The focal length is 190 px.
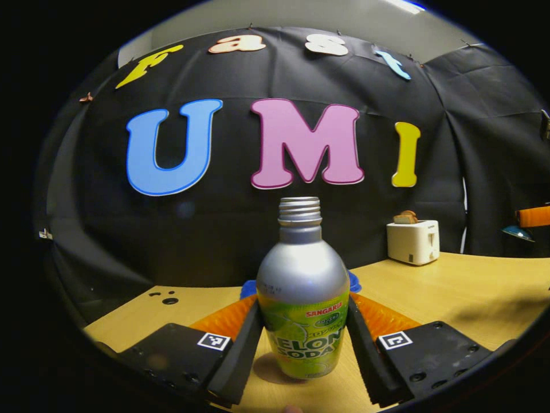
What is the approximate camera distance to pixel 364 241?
1.928 ft

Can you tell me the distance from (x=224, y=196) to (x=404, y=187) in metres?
0.662

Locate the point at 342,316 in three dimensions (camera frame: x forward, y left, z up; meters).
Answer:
(0.095, -0.042, -0.084)

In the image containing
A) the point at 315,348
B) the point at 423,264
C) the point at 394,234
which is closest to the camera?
the point at 315,348

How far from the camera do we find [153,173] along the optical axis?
475mm

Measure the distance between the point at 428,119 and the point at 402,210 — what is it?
61.2cm

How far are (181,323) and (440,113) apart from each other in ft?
4.916

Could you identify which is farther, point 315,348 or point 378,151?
point 378,151

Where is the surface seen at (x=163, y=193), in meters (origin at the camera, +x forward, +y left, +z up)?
(0.483, 0.342, 0.047)

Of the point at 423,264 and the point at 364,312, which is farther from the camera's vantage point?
the point at 423,264

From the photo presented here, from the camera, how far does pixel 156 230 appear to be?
49.2 cm

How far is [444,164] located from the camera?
1.953 feet

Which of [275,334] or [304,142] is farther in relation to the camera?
[304,142]

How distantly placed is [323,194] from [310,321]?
496 mm

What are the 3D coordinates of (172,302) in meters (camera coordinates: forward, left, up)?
(0.398, 0.308, -0.299)

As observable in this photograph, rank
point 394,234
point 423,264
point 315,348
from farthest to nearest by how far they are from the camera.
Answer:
point 394,234 > point 423,264 > point 315,348

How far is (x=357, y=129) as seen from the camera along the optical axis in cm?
55.4

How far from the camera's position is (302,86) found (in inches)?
20.57

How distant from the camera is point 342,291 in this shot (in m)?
0.095

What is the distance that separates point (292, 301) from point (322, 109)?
2.105ft

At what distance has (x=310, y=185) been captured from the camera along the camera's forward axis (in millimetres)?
543

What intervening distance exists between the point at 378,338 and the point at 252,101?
0.655 metres

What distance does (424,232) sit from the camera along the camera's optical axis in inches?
17.29
